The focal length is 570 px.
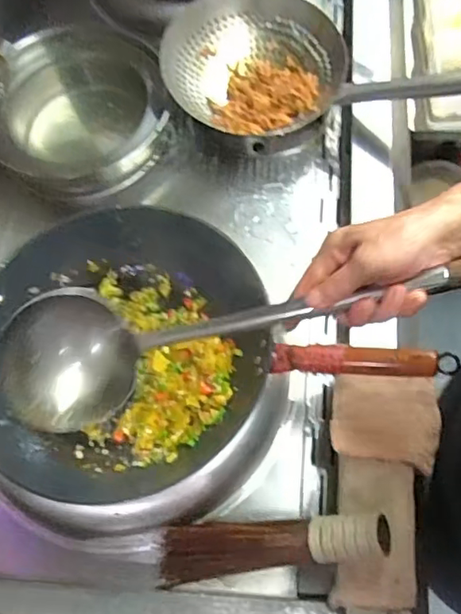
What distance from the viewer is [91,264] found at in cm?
80.6

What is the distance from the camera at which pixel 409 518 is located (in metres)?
0.64

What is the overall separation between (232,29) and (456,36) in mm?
371

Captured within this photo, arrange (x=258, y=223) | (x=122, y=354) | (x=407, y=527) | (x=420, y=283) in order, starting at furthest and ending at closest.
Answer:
(x=258, y=223) > (x=407, y=527) > (x=122, y=354) > (x=420, y=283)

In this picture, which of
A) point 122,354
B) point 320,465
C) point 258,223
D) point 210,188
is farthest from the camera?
point 210,188

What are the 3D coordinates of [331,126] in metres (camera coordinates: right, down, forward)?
(0.170, -0.302, 0.953)

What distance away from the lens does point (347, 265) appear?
47.0cm

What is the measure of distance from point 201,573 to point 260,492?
0.926 feet

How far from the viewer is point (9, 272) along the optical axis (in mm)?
775

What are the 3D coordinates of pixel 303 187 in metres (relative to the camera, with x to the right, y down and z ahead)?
(0.120, -0.195, 0.928)

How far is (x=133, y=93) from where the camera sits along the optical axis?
0.98 metres

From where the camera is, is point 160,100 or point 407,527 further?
point 160,100

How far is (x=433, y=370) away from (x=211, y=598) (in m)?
0.37

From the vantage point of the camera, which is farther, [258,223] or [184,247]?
[258,223]

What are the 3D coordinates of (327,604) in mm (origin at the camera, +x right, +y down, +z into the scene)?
(112, 340, 645)

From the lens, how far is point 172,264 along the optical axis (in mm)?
795

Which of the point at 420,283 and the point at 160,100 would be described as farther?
the point at 160,100

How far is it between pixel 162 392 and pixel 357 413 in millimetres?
258

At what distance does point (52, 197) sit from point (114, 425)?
41.2 centimetres

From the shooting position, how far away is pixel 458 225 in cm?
45.7

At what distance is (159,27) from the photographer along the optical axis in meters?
1.07

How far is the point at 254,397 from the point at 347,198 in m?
0.40

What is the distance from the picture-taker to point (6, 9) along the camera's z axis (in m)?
1.32
